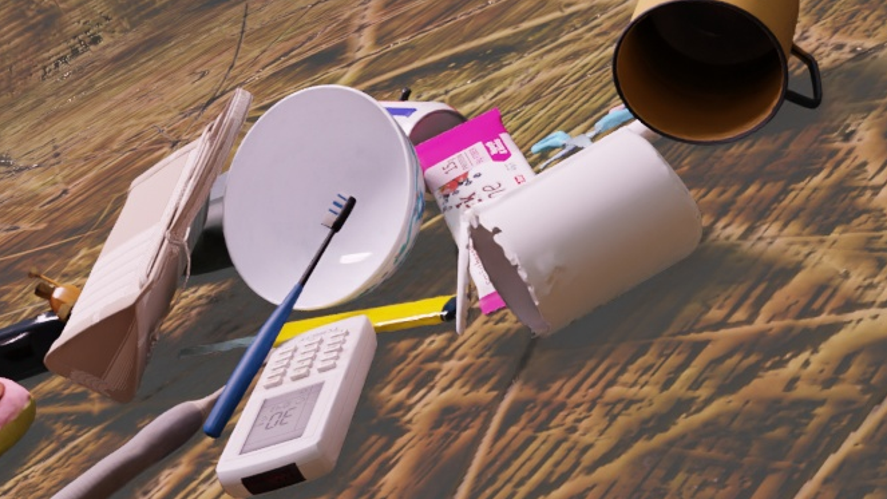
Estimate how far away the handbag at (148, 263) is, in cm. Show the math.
Edges: (241, 88), (89, 390)
True span parallel to the image plane ~ 21.8 cm
Span in pixels = sqrt((241 - 89)**2 + (390 - 88)**2) = 338 px
Focal length ~ 1230 px
Depth = focal length * true span / span in pixels = 1230 * 21.8 / 338 = 79.3 cm
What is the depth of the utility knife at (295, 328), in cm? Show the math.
Edges: (179, 351), (455, 307)
True span parallel to the image plane ~ 16.9 cm
Span in pixels = sqrt((455 - 179)**2 + (351 - 307)**2) = 279 px
Depth = focal length * true span / span in pixels = 1230 * 16.9 / 279 = 74.5 cm
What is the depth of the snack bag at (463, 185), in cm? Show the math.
Edges: (430, 137), (504, 307)
True span parallel to the image plane ~ 11.4 cm
Span in pixels = sqrt((504 - 430)**2 + (307 - 137)**2) = 185 px
Depth = focal length * true span / span in pixels = 1230 * 11.4 / 185 = 75.8 cm
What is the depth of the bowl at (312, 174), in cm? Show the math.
Edges: (322, 85), (322, 310)
True span parallel to the image plane ~ 14.7 cm
Span in pixels = 310 - 85 = 225 px
Depth = focal length * true span / span in pixels = 1230 * 14.7 / 225 = 80.4 cm
